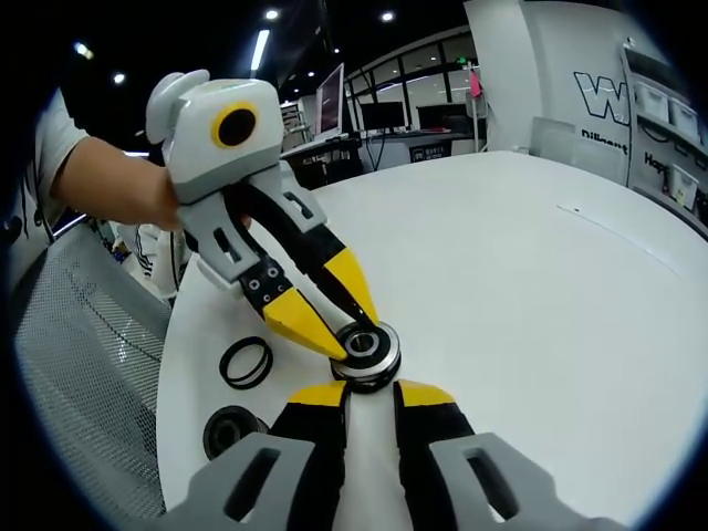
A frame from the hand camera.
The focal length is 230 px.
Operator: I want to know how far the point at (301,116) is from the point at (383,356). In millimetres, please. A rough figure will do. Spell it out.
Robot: Five thousand three hundred fifty-four millimetres.
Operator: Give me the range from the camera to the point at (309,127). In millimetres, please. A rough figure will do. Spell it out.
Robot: Three thousand two hundred thirty-nine millimetres.
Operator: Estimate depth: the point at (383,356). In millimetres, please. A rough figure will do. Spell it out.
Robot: One hundred twenty-one millimetres.
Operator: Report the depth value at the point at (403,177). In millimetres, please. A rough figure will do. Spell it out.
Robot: Four hundred ninety-seven millimetres.
